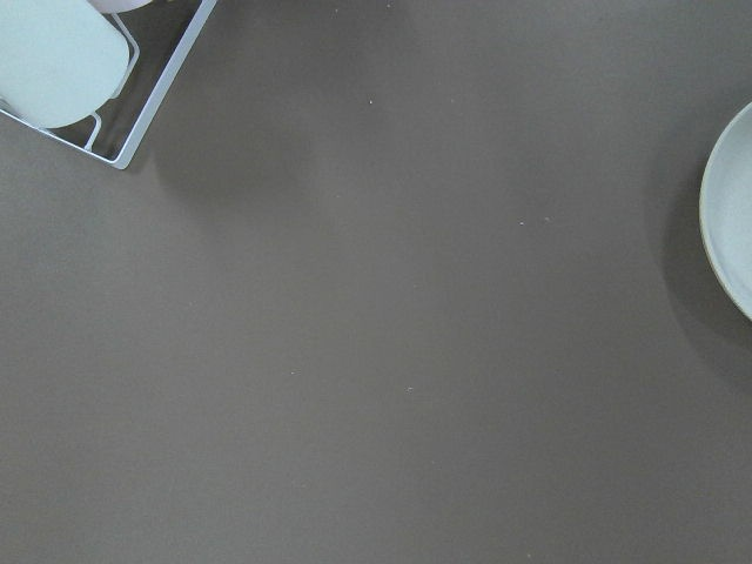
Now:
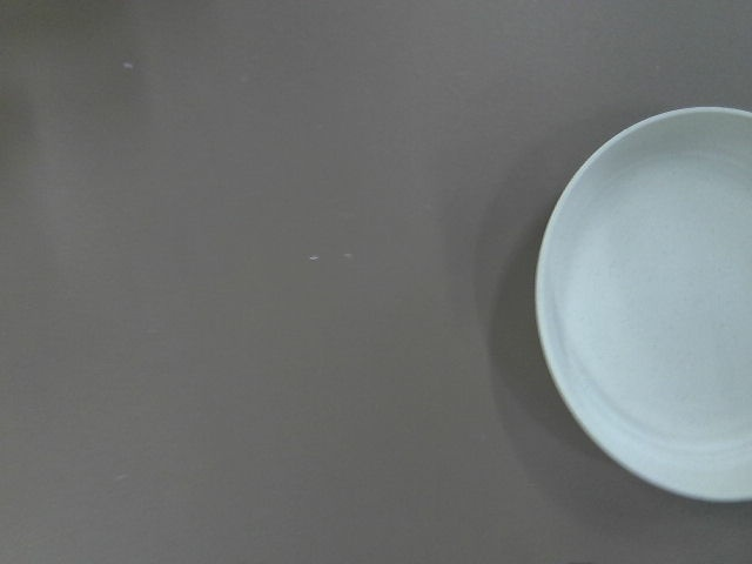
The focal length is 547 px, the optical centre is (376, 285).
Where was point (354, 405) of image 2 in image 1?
[568, 326]
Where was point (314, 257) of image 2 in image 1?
[524, 223]
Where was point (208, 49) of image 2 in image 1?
[431, 88]
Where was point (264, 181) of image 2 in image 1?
[482, 173]
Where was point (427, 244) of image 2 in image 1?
[605, 205]
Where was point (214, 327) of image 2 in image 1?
[461, 278]
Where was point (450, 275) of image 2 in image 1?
[626, 225]
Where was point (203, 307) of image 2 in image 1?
[451, 265]
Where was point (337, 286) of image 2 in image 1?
[544, 241]
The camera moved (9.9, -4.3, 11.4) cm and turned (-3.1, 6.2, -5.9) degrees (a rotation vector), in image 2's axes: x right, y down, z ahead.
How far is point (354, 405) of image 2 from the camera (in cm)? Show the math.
In image 1: (568, 326)
Lens distortion: small
Without the rotation = (568, 326) rotated by (3.1, -6.2, 5.9) degrees = (500, 311)
Parallax in x = 500 - 354 = 146 px
Pixels from centre = 500 - 376 = 124 px
Depth = (focal length · move right - pixels from centre · move ahead) / parallax = (547 · 9.9 - 124 · 11.4) / 146 = (5415.3 - 1413.6) / 146 = 4001.7 / 146 = 27.4 cm
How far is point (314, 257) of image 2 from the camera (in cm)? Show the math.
In image 1: (524, 223)
Lens distortion: small
Without the rotation = (524, 223) rotated by (3.1, -6.2, 5.9) degrees = (470, 207)
Parallax in x = 470 - 314 = 156 px
Pixels from centre = 470 - 376 = 94 px
Depth = (focal length · move right - pixels from centre · move ahead) / parallax = (547 · 9.9 - 94 · 11.4) / 156 = (5415.3 - 1071.6) / 156 = 4343.7 / 156 = 27.8 cm
